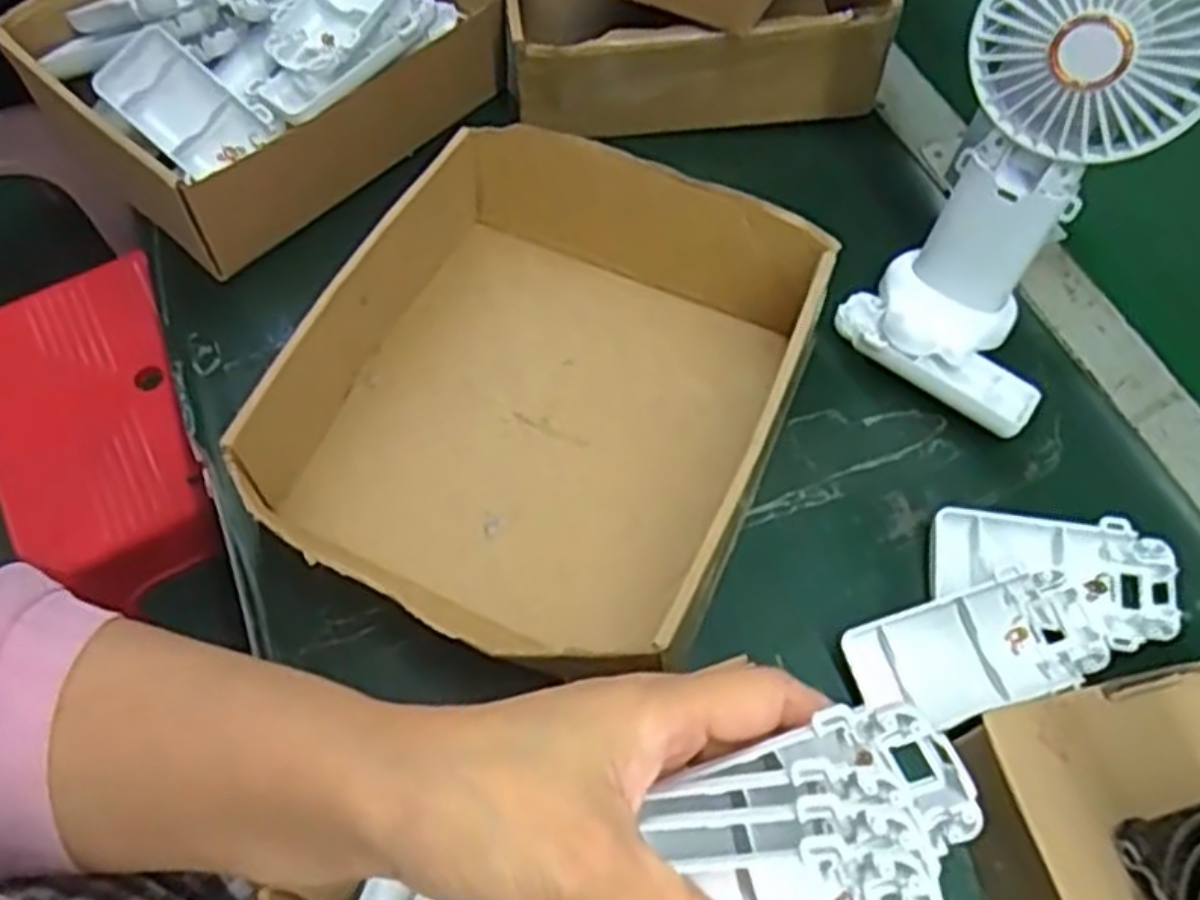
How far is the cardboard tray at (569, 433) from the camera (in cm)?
41.8
